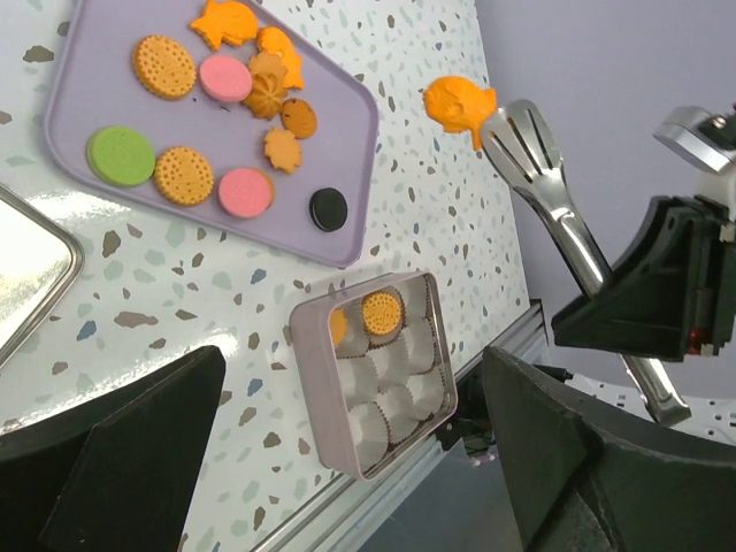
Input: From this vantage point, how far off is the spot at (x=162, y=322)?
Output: ~14.1 in
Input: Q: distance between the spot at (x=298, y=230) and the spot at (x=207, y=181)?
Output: ~4.2 in
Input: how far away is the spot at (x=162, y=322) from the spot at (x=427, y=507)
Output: ~16.8 in
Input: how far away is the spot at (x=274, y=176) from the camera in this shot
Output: ~17.2 in
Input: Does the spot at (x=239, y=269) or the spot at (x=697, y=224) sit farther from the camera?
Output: The spot at (x=239, y=269)
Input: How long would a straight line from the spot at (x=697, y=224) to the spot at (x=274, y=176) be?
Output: ~13.6 in
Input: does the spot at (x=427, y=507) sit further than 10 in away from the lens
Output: Yes
